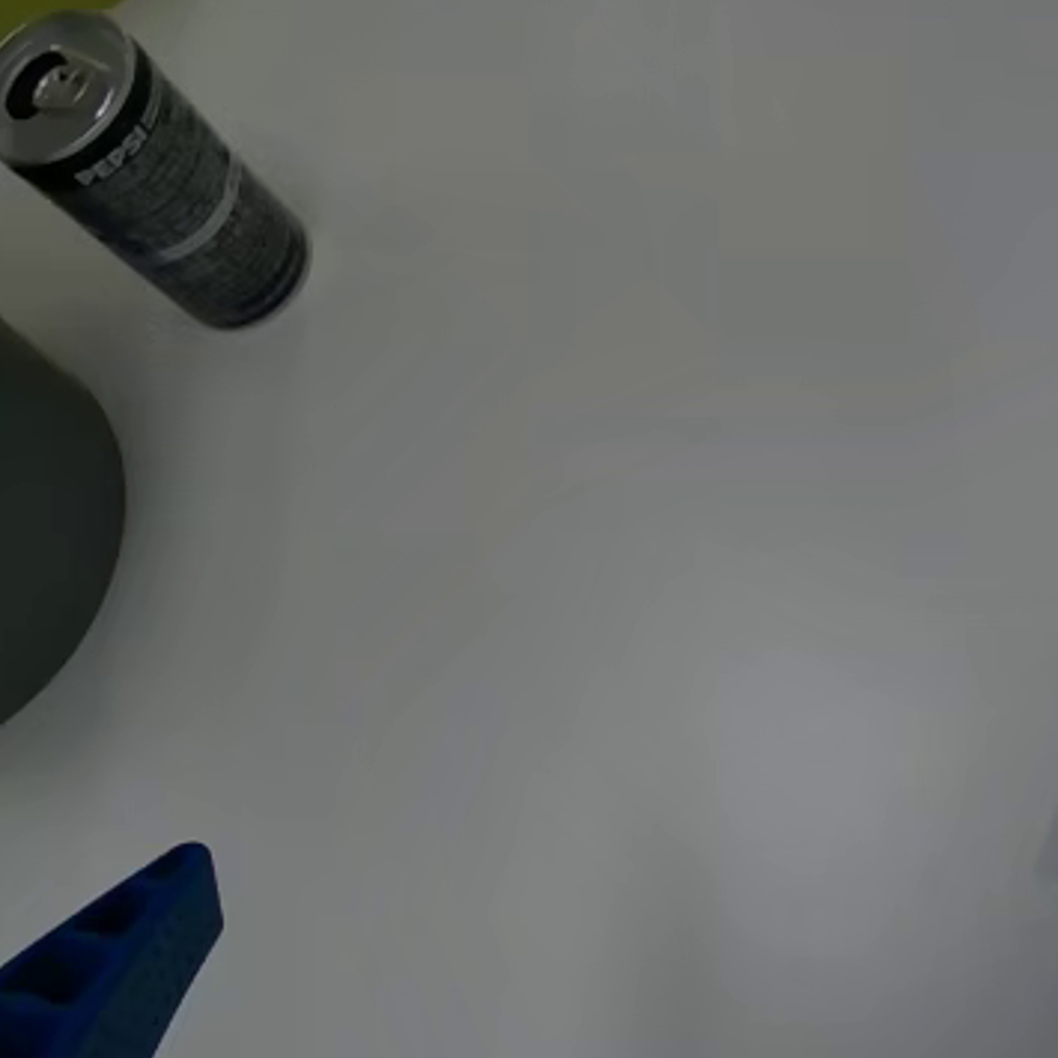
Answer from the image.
the can measured width:
4.9 centimetres.
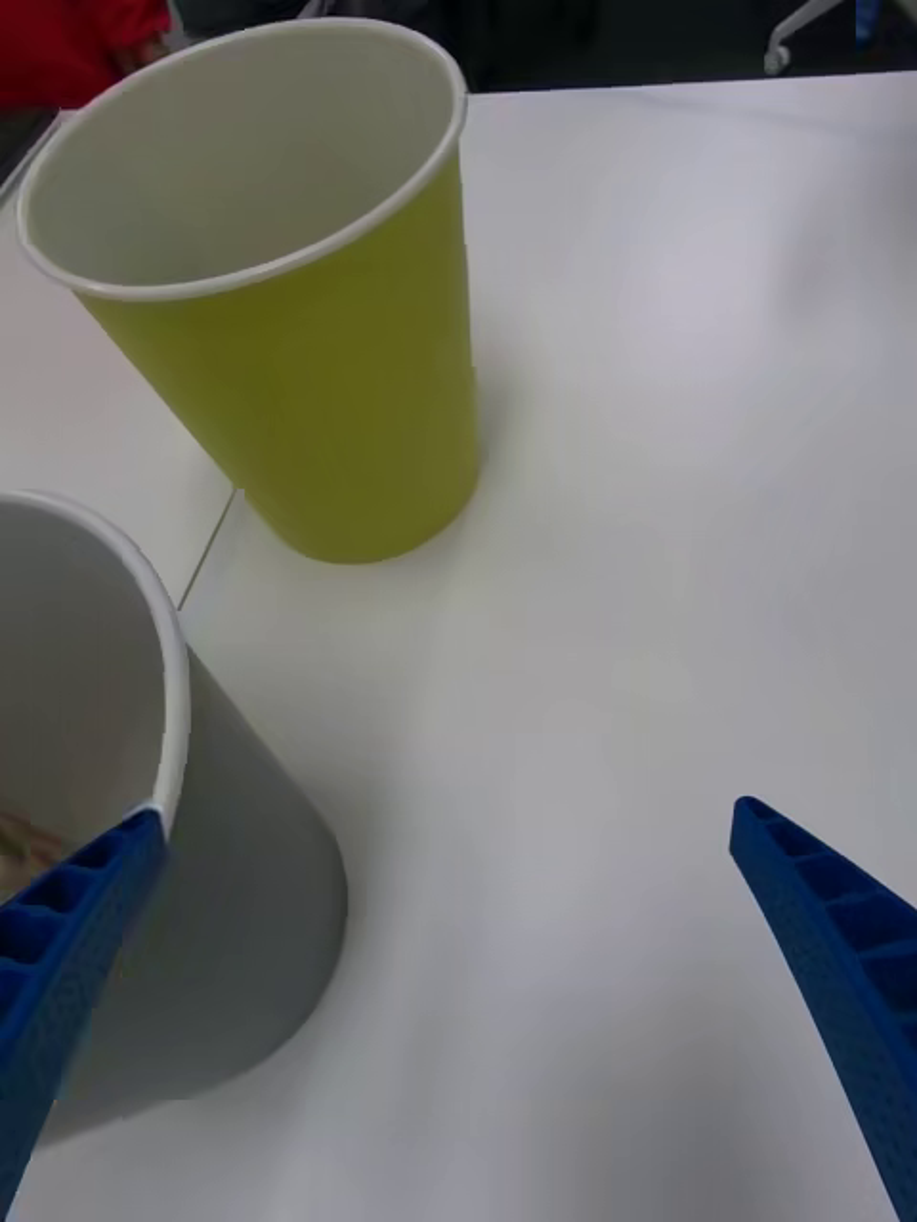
the green bin located at (333, 363) measured width:
17.5 centimetres.
